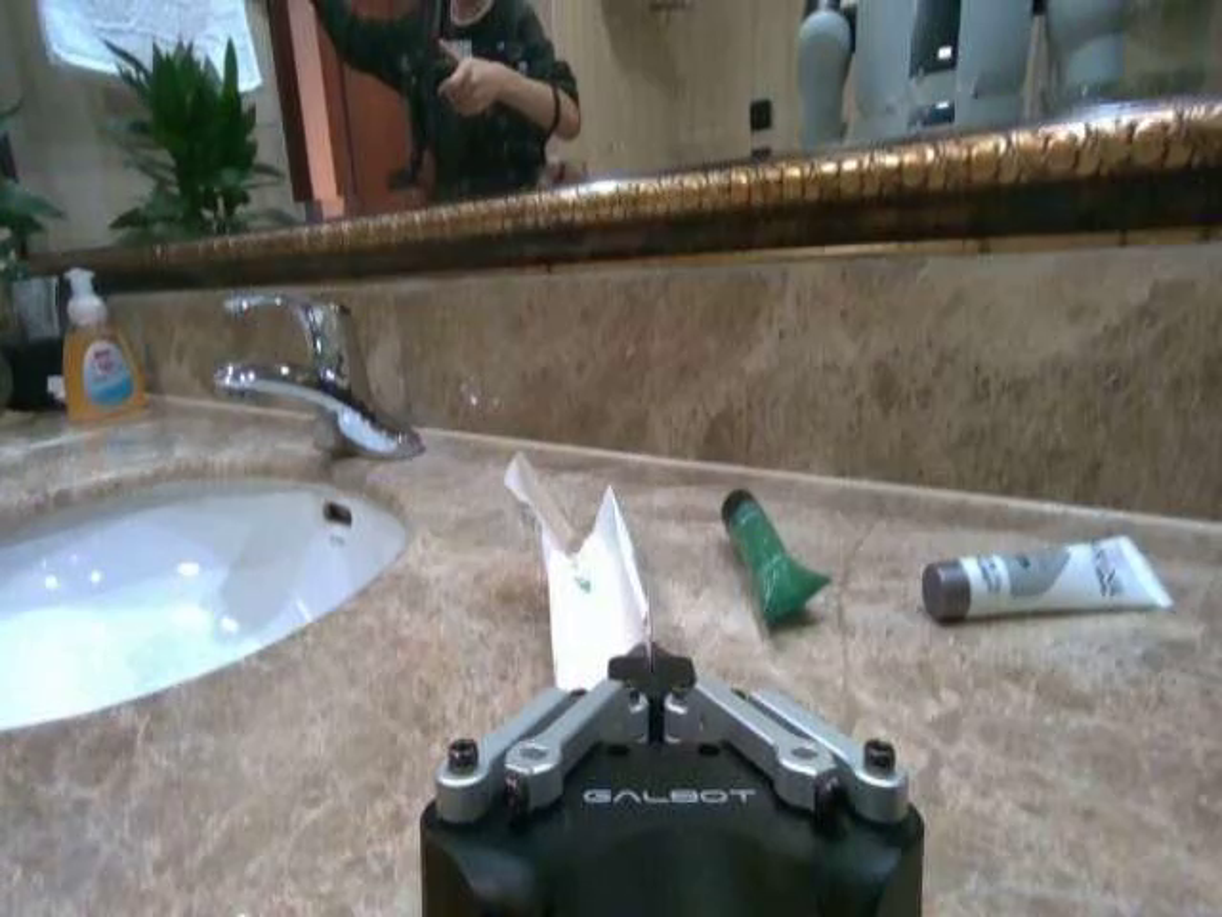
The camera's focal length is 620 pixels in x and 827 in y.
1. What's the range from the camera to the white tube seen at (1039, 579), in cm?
30 centimetres
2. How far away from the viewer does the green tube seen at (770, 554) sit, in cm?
33 centimetres
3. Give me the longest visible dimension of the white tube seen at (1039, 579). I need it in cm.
12 centimetres
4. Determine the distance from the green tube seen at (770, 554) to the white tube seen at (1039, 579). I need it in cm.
13 centimetres
